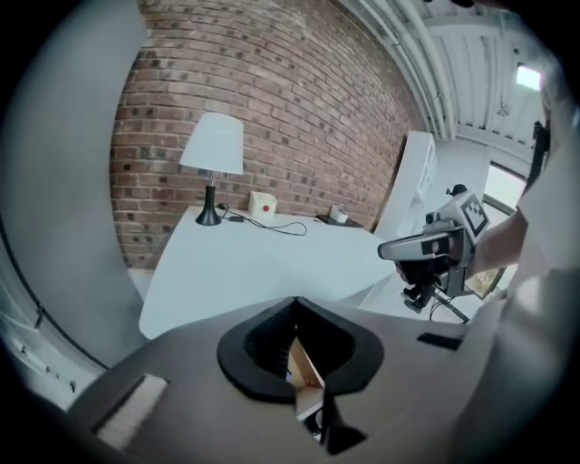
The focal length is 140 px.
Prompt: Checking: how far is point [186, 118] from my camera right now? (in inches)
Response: The distance between the lens and point [186, 118] is 15.6 in.

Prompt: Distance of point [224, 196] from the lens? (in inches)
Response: Point [224, 196] sits 25.1 in from the camera.

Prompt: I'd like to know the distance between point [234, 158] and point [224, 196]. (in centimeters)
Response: The 3D distance between point [234, 158] and point [224, 196] comes to 30.8 cm.

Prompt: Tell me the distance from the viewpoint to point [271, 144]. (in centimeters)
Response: The estimated depth of point [271, 144] from the camera is 63.3 cm.

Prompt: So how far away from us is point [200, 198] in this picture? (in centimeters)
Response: From the viewpoint of this photo, point [200, 198] is 58.3 cm away.

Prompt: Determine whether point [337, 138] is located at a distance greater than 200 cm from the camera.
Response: no

